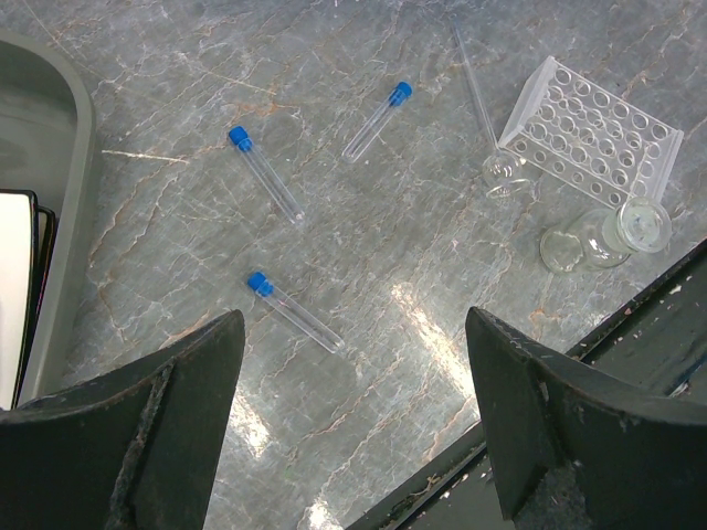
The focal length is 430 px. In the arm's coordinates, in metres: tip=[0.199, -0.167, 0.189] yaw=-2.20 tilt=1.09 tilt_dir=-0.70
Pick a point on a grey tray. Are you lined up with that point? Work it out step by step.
Grey tray: pixel (50, 149)
Going straight down, the gripper lands at: (326, 340)
Offset right in the picture ≈ -0.205 m
Offset up in the picture ≈ 0.136 m
Picture right, in the arm's axes = (cos(yaw), sin(yaw)) = (cos(-2.20), sin(-2.20)) = (-0.589, -0.808)
Picture up, in the arm's axes = (-sin(yaw), cos(yaw)) = (0.808, -0.589)
Move = offset right × picture right + offset up × picture up = -0.205 × (-0.589, -0.808) + 0.136 × (0.808, -0.589) = (0.231, 0.086) m
Target = tip + move = (0.199, -0.167) + (0.231, 0.086) = (0.430, -0.081) m
Length of the move = √(0.231² + 0.086²) = 0.246 m
Lined up (within 0.02 m)? 0.246 ≥ 0.02, so no
